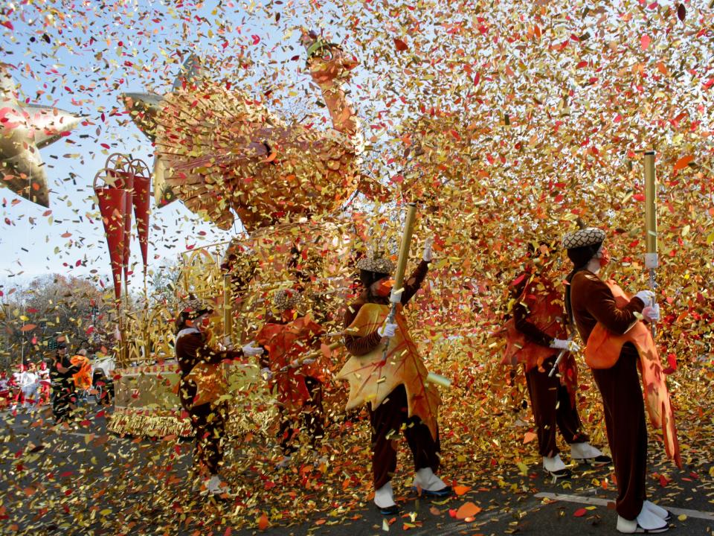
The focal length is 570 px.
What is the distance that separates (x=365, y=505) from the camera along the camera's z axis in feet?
14.9

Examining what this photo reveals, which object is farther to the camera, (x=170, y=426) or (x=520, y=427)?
(x=170, y=426)

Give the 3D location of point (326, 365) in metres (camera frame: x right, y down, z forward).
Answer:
(-0.33, 1.05, 6.11)

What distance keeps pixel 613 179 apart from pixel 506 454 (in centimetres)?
263

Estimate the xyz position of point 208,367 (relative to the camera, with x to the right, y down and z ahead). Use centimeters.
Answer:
(-140, 94, 534)

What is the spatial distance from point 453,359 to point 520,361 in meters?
0.61

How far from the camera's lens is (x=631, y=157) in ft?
14.7

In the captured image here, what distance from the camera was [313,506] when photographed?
461cm

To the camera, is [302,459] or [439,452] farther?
[302,459]

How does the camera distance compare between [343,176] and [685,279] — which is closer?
[685,279]

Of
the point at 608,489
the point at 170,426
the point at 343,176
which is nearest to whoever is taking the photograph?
the point at 608,489

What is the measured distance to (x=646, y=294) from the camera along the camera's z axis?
3291 millimetres

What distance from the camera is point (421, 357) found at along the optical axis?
459cm

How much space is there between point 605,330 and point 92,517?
163 inches

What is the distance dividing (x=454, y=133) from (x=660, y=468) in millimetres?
3185

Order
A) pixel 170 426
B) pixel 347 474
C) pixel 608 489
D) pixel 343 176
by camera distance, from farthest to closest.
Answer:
pixel 170 426, pixel 343 176, pixel 347 474, pixel 608 489

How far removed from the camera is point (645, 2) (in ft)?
14.1

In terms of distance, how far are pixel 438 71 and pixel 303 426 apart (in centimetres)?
383

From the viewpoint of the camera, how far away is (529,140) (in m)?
4.66

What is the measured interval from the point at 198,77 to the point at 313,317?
106 inches

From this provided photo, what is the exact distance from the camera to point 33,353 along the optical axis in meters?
5.12

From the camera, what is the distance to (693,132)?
455 centimetres

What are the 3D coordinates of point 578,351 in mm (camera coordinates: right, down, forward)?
(1730, 648, 4426)
